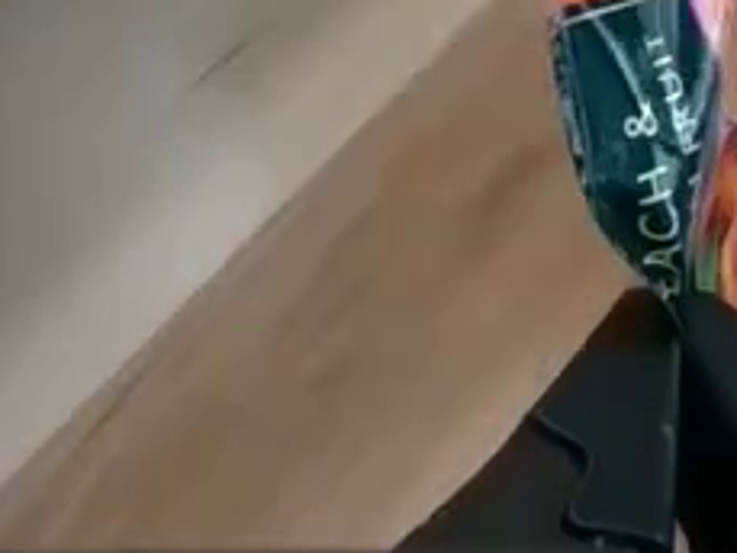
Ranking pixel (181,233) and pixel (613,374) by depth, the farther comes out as pixel (181,233).
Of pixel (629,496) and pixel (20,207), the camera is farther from pixel (20,207).
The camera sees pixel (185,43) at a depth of 11.0 cm.
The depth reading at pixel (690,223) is 9.5 cm.
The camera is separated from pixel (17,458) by 10.8 cm.
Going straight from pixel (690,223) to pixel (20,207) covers 6.3 cm.
